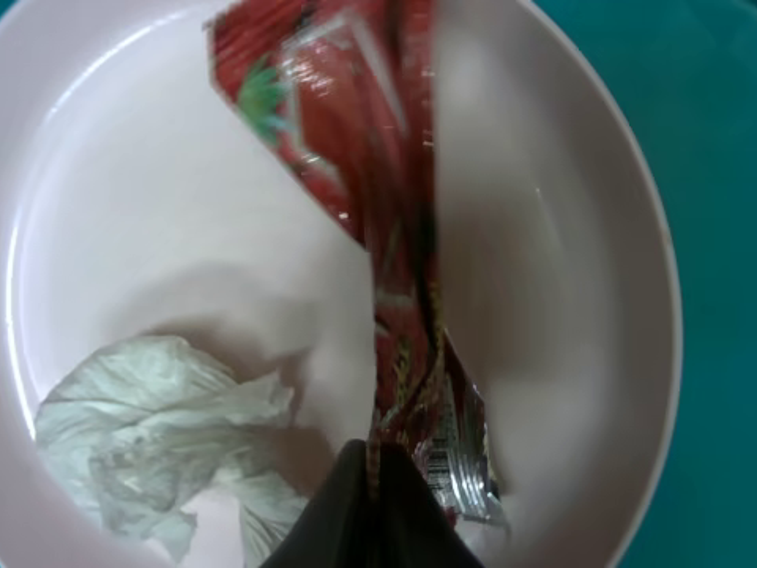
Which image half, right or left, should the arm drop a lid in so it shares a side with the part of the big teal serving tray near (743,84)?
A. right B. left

A. right

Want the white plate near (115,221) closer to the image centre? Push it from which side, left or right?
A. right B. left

B. left

